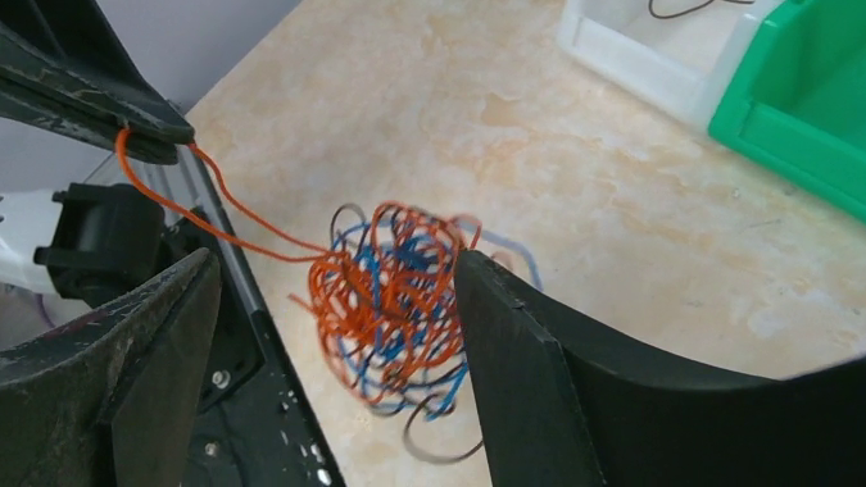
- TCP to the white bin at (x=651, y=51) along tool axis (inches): 7.5
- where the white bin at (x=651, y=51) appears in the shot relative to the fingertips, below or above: above
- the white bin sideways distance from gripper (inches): right: 7.1
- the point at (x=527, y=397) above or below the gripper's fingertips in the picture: below
